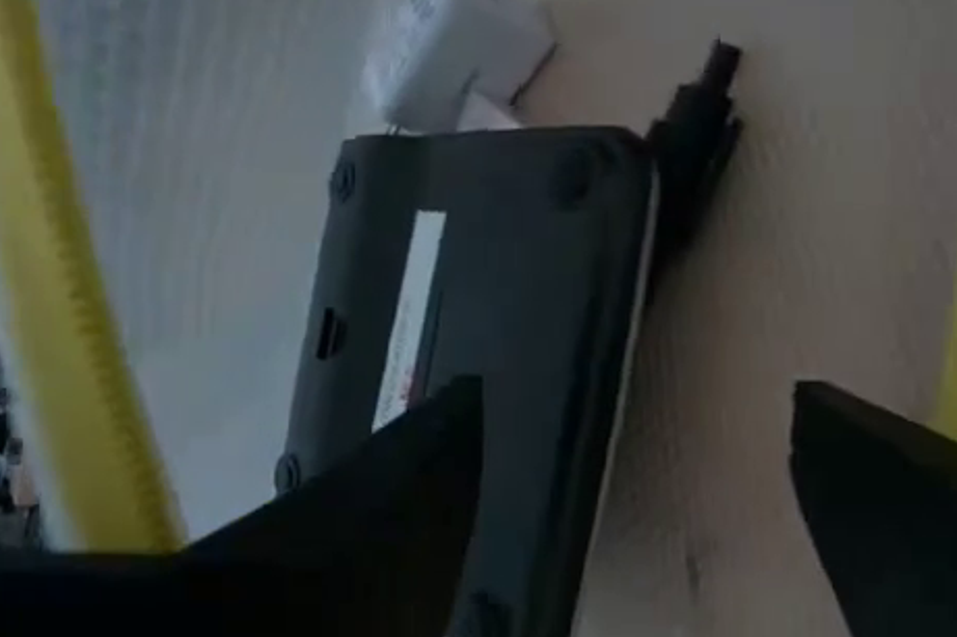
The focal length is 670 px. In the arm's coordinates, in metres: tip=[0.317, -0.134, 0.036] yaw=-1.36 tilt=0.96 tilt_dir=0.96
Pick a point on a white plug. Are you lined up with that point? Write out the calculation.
White plug: at (468, 44)
Going straight down, the gripper lands at: (635, 405)
Offset right in the image ≈ -0.066 m
Offset up in the image ≈ 0.111 m
Image right, in the arm's axes = (cos(yaw), sin(yaw)) = (cos(-1.36), sin(-1.36)) = (0.209, -0.978)
Image up, in the arm's axes = (-sin(yaw), cos(yaw)) = (0.978, 0.209)
Move = offset right · image right + offset up · image up = -0.066 · (0.209, -0.978) + 0.111 · (0.978, 0.209) = (0.095, 0.088) m
Target = tip + move = (0.317, -0.134) + (0.095, 0.088) = (0.412, -0.046) m
Distance to move = √(0.095² + 0.088²) = 0.129 m
Lined up (within 0.02 m)? 0.129 ≥ 0.02, so no
